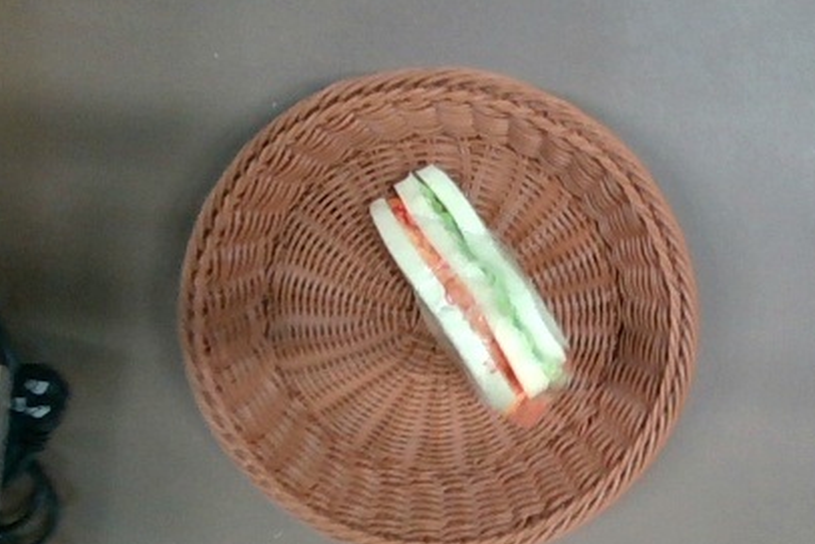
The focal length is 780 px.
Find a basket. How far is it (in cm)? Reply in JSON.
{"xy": [312, 400], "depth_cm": 49.6}
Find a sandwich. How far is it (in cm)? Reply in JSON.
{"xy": [468, 294], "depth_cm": 39.3}
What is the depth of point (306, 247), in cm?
46.5
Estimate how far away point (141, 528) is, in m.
0.540
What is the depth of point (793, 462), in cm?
52.7
